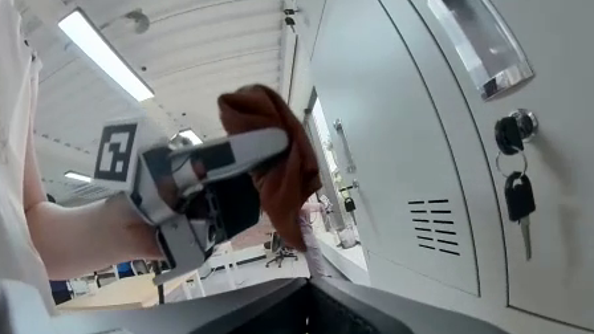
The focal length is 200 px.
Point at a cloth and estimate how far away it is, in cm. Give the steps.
Pixel: (284, 183)
Edges: (252, 178), (312, 150)
Size in pixels = sqrt((312 - 252)^2 + (178 - 150)^2) = 66 px
Actual size: about 6.0 cm
Distance = focal length * actual size / size in pixels = 200 * 6.0 / 66 = 18.2 cm
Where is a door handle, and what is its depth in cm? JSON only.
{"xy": [337, 125], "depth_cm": 38.2}
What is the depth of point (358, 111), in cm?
29.1
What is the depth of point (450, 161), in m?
0.16
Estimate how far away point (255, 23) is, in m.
1.67
